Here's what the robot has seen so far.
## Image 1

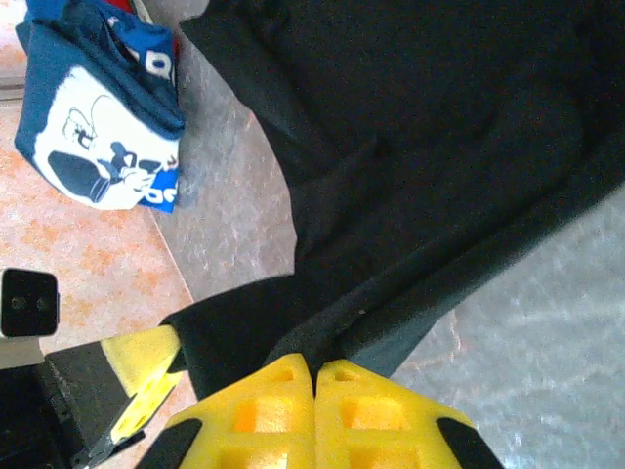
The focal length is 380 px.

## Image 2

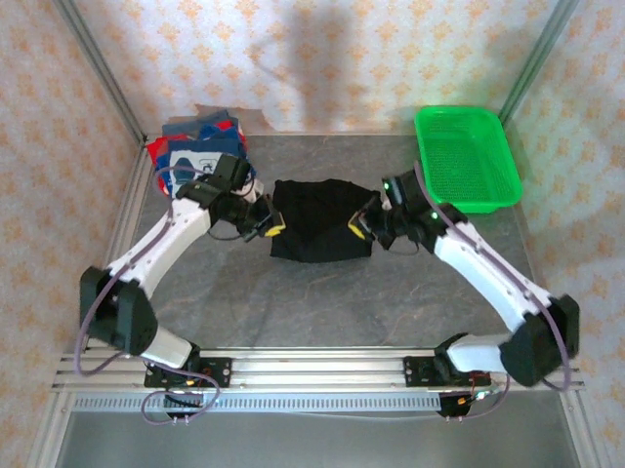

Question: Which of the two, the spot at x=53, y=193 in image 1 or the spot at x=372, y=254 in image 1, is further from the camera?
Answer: the spot at x=53, y=193 in image 1

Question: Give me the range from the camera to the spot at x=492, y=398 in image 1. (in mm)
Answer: Close to 294 millimetres.

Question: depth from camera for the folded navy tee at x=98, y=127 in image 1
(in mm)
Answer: The folded navy tee at x=98, y=127 in image 1 sits about 424 millimetres away.

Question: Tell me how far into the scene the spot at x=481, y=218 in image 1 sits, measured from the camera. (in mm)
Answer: About 172 millimetres from the camera.

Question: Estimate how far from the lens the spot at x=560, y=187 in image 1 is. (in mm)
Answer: Depth: 193 millimetres.

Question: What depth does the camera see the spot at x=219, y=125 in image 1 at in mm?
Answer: I'd say 430 millimetres.

